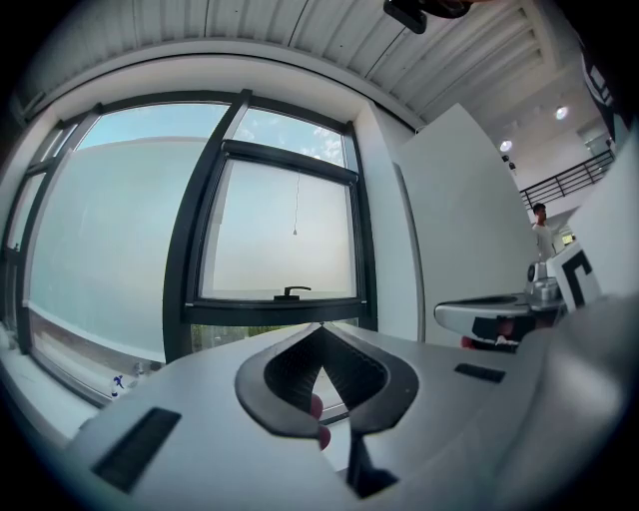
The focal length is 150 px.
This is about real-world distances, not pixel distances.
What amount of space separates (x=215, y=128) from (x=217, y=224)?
22.74 inches

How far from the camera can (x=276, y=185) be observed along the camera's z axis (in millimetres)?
818

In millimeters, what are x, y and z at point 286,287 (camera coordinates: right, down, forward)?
(-164, 167, 693)

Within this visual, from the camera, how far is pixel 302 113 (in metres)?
1.028

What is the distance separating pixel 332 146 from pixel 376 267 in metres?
1.063

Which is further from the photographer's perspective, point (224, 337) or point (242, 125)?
point (242, 125)

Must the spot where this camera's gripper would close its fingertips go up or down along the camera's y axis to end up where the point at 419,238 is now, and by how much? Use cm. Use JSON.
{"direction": "up", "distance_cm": 11.5}

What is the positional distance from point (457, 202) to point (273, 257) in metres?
0.813

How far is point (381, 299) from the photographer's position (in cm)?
75.5

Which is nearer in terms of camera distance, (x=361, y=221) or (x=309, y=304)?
(x=309, y=304)

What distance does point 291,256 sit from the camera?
76.5 centimetres

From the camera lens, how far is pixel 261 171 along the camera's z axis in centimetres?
79.5

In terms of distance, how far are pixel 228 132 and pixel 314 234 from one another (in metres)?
0.792

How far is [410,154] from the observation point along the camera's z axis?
23.87 inches

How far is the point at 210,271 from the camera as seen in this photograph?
58.8 centimetres

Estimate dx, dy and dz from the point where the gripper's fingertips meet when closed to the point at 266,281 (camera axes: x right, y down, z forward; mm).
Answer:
(-267, 86, 576)

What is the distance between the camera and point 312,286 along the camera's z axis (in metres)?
0.775

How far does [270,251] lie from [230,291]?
26.9 cm

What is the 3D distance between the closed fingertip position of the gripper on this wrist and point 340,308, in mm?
681

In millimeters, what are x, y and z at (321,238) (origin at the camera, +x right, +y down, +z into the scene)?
(7, -85, 864)

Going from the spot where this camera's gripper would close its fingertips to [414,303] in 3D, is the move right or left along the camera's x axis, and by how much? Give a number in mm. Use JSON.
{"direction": "right", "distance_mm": 394}

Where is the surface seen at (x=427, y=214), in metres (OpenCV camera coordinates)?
(0.439, -0.159, 0.536)

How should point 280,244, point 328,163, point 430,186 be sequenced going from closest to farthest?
point 430,186 < point 280,244 < point 328,163

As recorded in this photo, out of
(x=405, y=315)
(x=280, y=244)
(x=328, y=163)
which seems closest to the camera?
(x=405, y=315)

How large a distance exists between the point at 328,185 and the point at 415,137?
1.956ft

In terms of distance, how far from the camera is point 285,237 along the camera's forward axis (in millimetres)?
774
